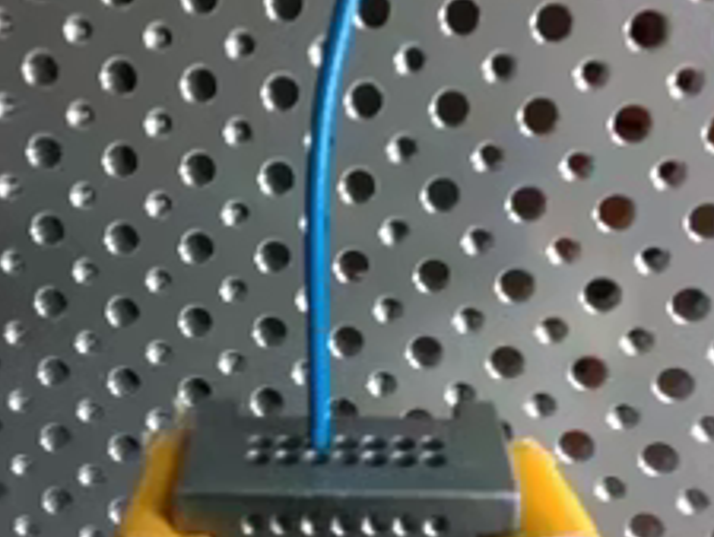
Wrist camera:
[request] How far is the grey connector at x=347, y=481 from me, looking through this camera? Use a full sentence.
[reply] From the viewpoint of this photo, the grey connector at x=347, y=481 is 0.112m away.
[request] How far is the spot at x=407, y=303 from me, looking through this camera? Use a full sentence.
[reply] From the viewpoint of this photo, the spot at x=407, y=303 is 0.237m away.
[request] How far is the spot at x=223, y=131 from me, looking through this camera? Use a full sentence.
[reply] From the viewpoint of this photo, the spot at x=223, y=131 is 0.233m away.
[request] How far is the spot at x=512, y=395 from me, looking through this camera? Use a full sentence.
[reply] From the viewpoint of this photo, the spot at x=512, y=395 is 0.239m away.
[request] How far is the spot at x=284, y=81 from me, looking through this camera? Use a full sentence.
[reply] From the viewpoint of this photo, the spot at x=284, y=81 is 0.231m away.
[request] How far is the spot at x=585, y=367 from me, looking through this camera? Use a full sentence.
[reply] From the viewpoint of this photo, the spot at x=585, y=367 is 0.239m away.
